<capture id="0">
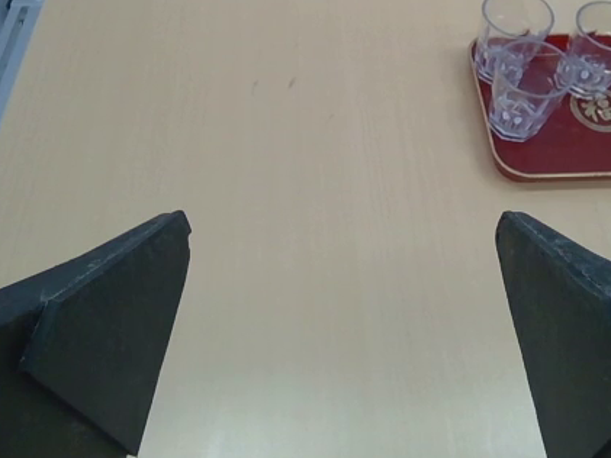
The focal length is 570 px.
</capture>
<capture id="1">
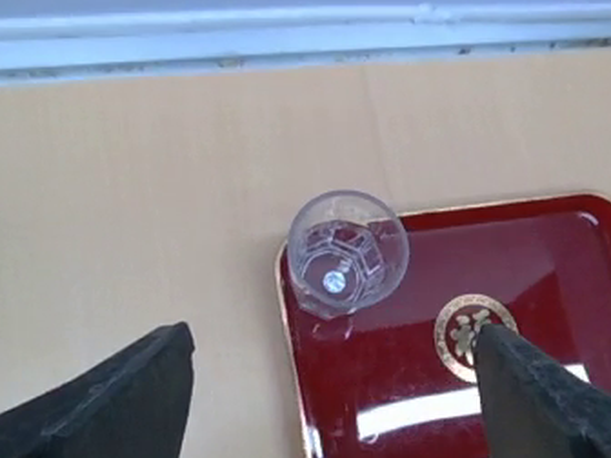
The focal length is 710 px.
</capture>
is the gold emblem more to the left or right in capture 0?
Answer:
right
